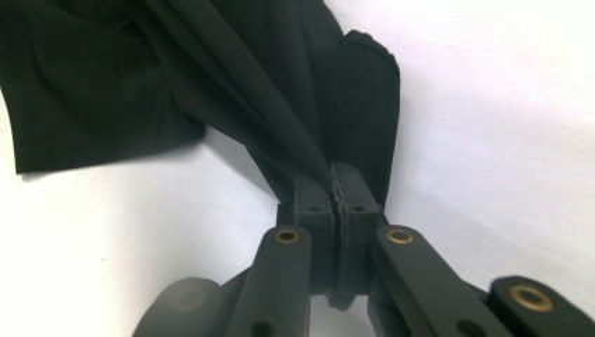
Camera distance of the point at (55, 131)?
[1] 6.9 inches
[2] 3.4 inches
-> 1
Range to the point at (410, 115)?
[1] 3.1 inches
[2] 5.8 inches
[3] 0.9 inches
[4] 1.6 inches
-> 2
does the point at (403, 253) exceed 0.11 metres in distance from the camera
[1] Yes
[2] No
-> 2
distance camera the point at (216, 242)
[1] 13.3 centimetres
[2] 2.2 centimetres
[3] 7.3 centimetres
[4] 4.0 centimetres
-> 1
